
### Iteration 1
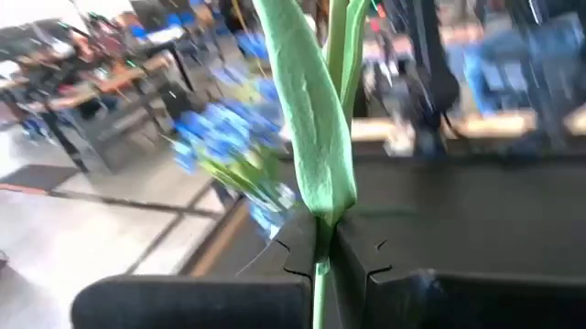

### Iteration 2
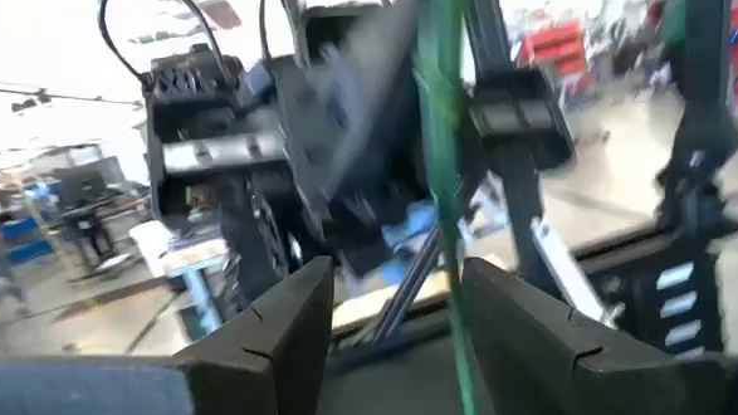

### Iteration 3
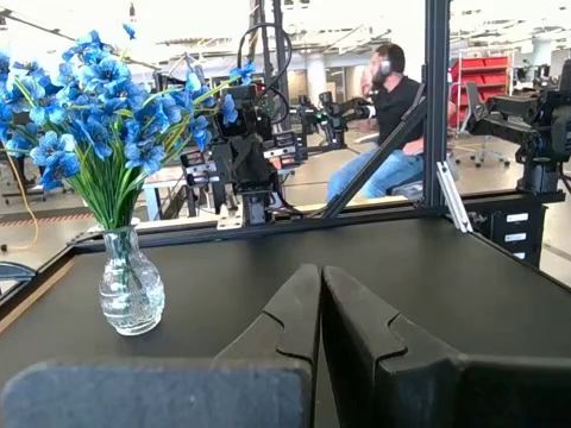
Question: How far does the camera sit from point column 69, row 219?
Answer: ~4.30 meters

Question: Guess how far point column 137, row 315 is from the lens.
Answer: ~0.47 meters

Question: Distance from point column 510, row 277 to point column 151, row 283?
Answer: ~0.47 meters

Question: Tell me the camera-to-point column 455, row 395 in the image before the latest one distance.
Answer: ~0.42 meters

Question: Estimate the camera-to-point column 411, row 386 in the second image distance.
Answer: ~0.45 meters

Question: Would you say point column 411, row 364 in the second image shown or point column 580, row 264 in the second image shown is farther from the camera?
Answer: point column 580, row 264 in the second image shown

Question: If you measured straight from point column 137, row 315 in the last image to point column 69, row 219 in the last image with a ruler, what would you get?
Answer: ~4.44 meters

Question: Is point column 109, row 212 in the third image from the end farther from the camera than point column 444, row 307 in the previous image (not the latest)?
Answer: yep

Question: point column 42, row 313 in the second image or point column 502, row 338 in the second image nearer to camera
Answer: point column 502, row 338 in the second image

